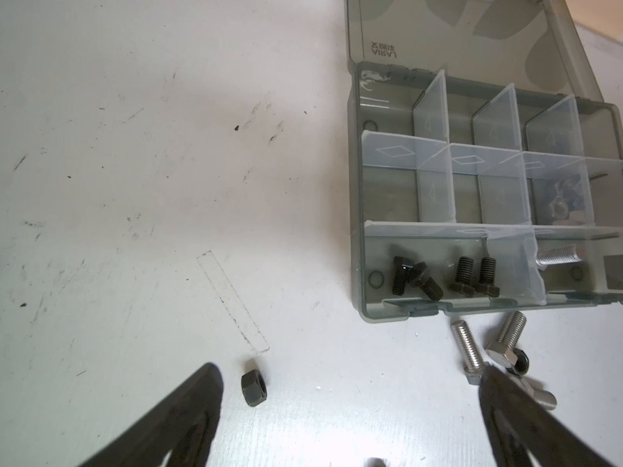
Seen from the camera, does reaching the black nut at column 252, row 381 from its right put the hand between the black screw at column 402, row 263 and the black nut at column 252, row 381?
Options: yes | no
yes
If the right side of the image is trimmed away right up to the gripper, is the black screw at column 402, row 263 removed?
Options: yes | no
yes
